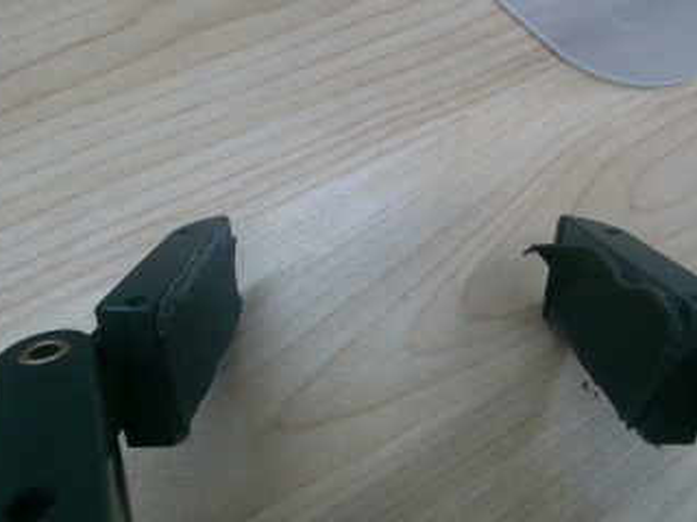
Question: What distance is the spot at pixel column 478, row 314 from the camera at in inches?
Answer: 4.1 inches

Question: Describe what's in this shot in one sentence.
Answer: Two black gripper fingers with worn, peeling pads are open over a light wood-look surface, with part of a translucent, round-cornered plastic item at the top right.

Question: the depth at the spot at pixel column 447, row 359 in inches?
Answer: 4.0 inches

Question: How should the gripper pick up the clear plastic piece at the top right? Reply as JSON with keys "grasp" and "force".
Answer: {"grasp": "pinch it by the edge", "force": "light"}

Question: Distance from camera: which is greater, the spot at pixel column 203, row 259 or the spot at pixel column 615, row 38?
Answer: The spot at pixel column 615, row 38

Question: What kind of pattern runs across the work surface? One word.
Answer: Woodgrain

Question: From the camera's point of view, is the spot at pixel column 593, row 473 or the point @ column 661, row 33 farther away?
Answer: The point @ column 661, row 33

